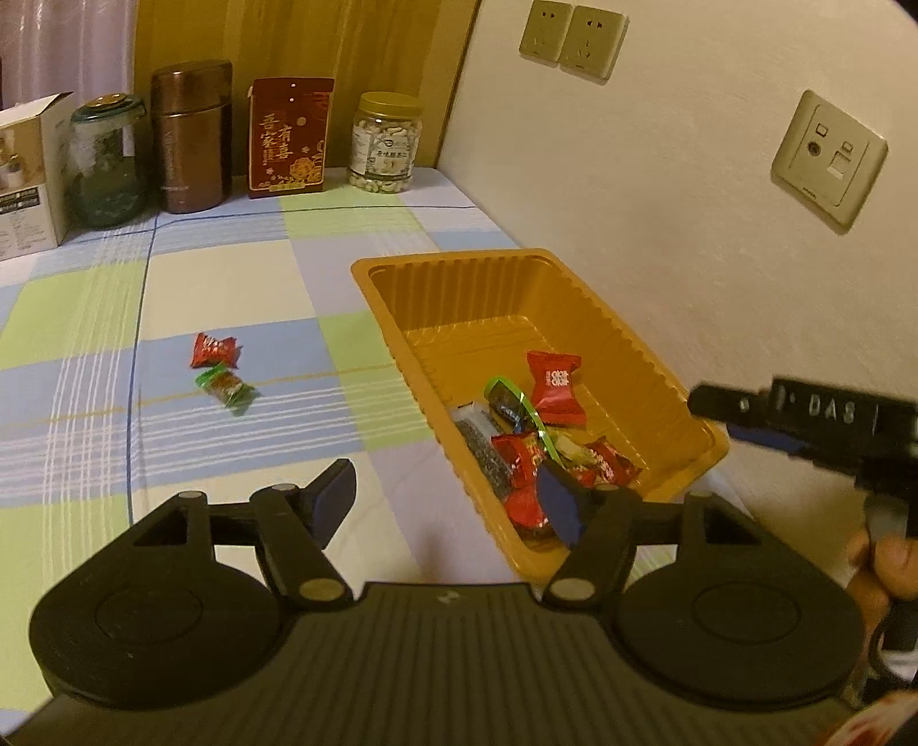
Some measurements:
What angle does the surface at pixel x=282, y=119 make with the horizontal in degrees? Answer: 90
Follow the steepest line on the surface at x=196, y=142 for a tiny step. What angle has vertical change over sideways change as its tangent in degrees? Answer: 87
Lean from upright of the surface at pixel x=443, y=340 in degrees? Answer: 88
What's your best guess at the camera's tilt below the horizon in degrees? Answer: 44
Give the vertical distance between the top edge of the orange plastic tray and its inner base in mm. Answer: 64
